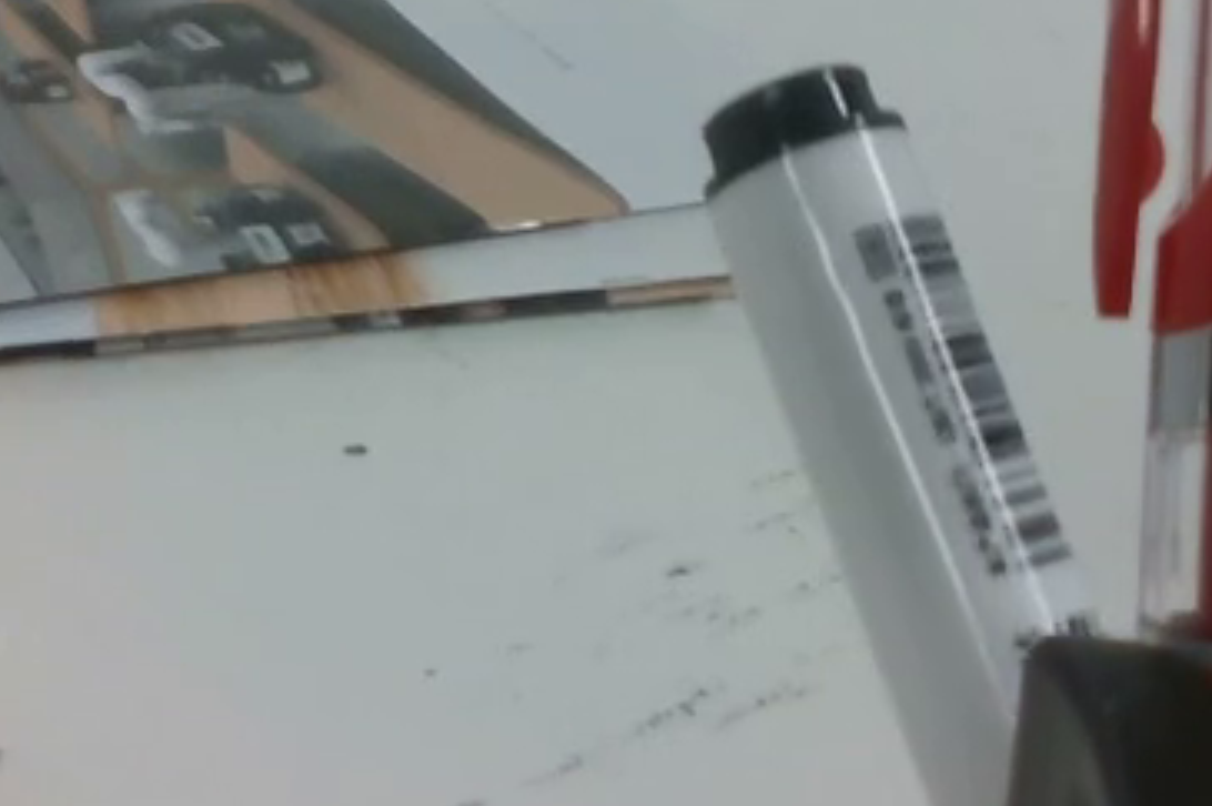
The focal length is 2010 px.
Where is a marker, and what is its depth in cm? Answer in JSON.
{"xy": [960, 574], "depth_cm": 14.6}
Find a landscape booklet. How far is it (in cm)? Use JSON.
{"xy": [191, 124], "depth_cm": 52.7}
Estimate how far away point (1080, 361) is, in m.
0.445
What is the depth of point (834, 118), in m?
0.155
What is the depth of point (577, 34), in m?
0.608
